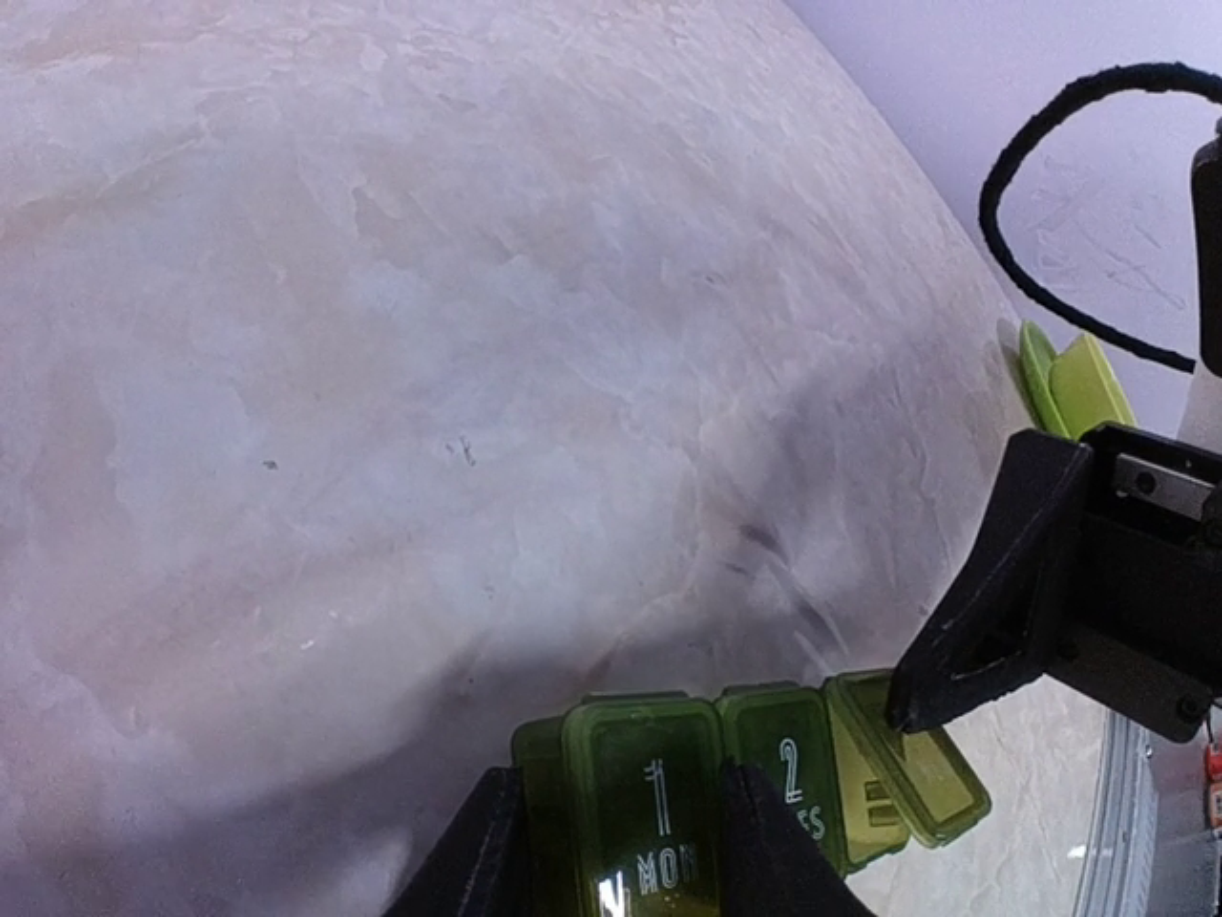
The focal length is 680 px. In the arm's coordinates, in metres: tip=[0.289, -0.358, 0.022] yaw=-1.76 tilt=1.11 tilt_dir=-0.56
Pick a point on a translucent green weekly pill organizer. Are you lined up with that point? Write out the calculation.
Translucent green weekly pill organizer: at (621, 772)
Going straight down, the gripper lands at: (621, 792)
Offset right in the picture ≈ -0.006 m
Offset up in the picture ≈ 0.003 m
Picture right, in the arm's axes = (cos(yaw), sin(yaw)) = (cos(-1.76), sin(-1.76)) = (-0.188, -0.982)
Picture up, in the arm's axes = (-sin(yaw), cos(yaw)) = (0.982, -0.188)
Move = offset right × picture right + offset up × picture up = -0.006 × (-0.188, -0.982) + 0.003 × (0.982, -0.188) = (0.004, 0.005) m
New position = tip + move = (0.289, -0.358) + (0.004, 0.005) = (0.293, -0.353) m
Distance to move = √(0.004² + 0.005²) = 0.006 m
Lined up (within 0.02 m)? 0.006 < 0.02, so yes
